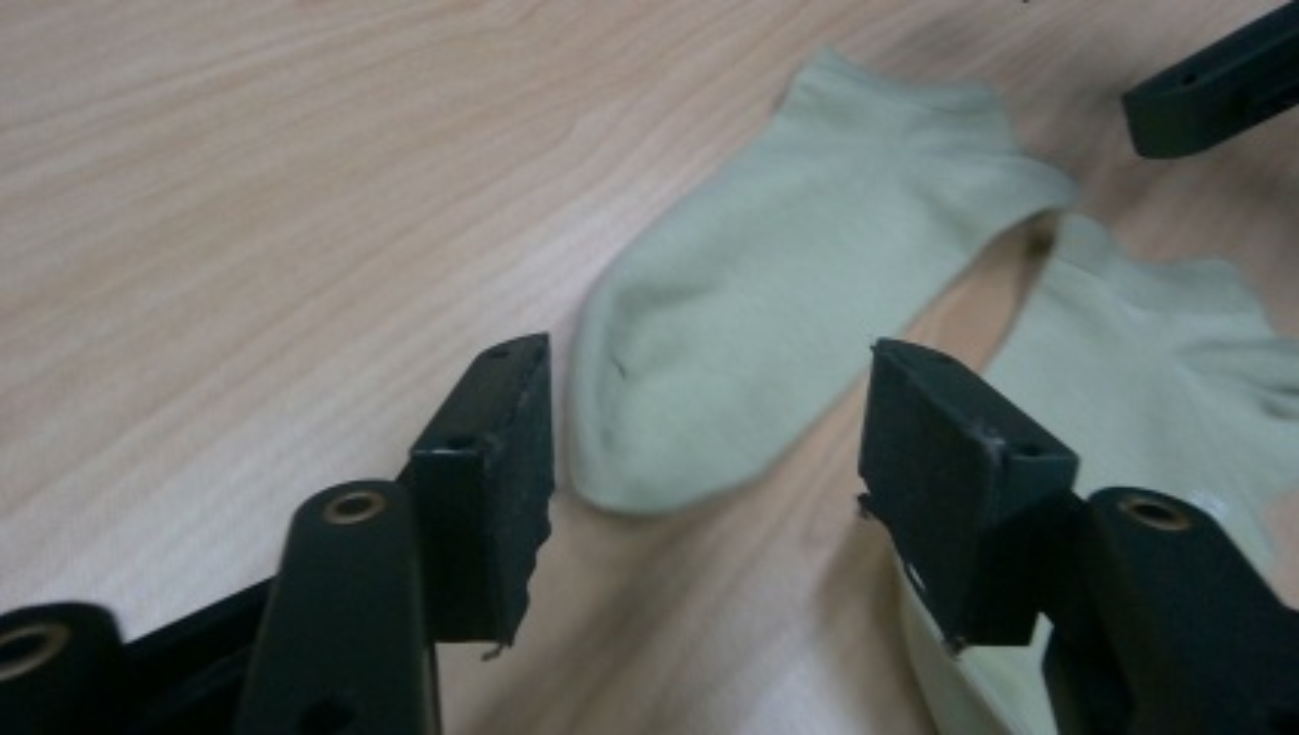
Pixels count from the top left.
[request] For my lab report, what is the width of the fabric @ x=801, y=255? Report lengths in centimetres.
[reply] 6.9 centimetres
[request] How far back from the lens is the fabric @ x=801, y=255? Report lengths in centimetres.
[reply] 19.3 centimetres
